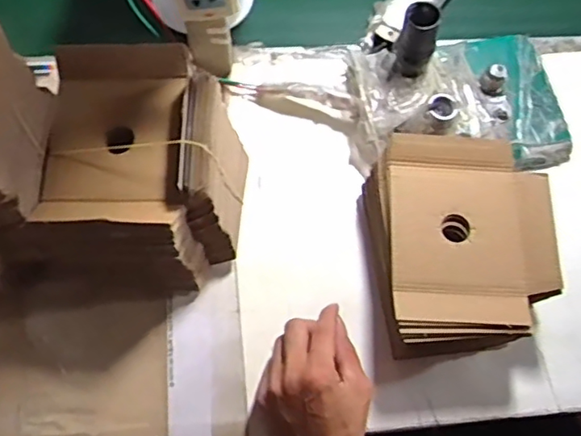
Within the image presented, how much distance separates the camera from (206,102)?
1.571 feet

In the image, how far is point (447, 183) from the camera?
0.537 metres

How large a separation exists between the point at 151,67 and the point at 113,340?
251 mm

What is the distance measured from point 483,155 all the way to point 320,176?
169 mm

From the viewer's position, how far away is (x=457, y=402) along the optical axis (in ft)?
1.830

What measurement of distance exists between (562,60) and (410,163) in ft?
1.042

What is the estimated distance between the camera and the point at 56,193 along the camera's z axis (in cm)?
47.4

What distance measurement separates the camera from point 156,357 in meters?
0.534

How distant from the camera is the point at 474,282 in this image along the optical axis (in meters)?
0.513

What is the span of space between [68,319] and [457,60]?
0.493m

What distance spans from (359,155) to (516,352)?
0.815 ft

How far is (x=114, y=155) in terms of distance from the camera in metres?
0.482

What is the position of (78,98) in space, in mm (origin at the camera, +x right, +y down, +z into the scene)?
(-180, -102, 496)

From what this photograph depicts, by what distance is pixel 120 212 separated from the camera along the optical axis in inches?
18.38

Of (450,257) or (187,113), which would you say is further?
(450,257)

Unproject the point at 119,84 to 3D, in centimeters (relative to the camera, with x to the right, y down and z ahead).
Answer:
(-14.7, -11.4, 49.9)

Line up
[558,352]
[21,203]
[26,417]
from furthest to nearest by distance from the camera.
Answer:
[558,352] > [26,417] > [21,203]

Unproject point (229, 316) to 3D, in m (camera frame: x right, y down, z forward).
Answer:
(-0.058, 0.093, 0.550)

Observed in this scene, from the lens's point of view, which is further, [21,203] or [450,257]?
[450,257]

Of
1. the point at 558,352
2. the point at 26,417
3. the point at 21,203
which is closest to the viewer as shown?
the point at 21,203

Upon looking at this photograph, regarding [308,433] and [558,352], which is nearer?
[308,433]

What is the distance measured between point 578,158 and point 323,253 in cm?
31.7

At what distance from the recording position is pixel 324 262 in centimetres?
58.1
